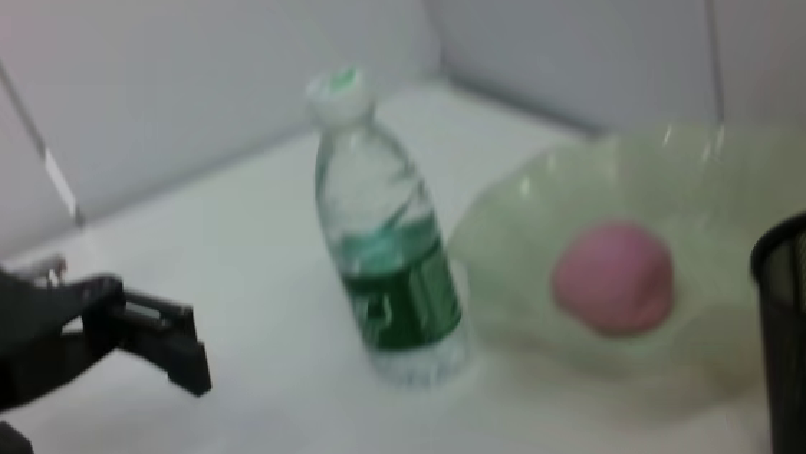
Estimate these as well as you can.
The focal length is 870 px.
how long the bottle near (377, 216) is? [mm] 174 mm.
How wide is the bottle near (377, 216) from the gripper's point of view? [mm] 56 mm.
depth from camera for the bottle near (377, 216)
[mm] 431 mm.
